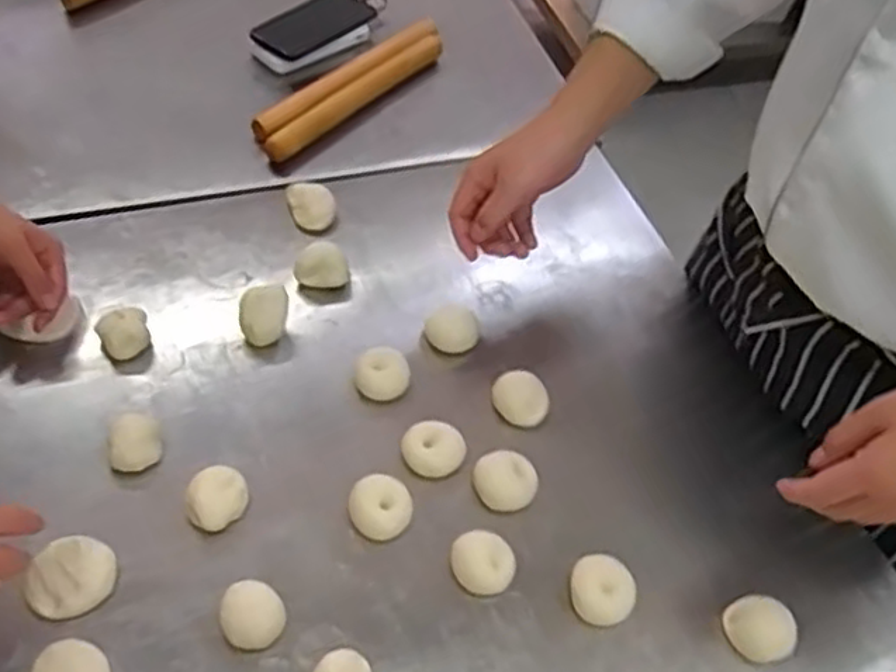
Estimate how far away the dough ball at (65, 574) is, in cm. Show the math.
Edges: (24, 578), (118, 578)
Physical size ~ 6.9 cm
Size in pixels = 118 - 24 = 94 px
Focal length ~ 840 px
Depth = focal length * physical size / size in pixels = 840 * 6.9 / 94 = 61.7 cm
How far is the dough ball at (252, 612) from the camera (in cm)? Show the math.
Edges: (252, 579), (252, 654)
Physical size ~ 5.4 cm
Size in pixels = 654 - 579 = 75 px
Depth = focal length * physical size / size in pixels = 840 * 5.4 / 75 = 60.5 cm
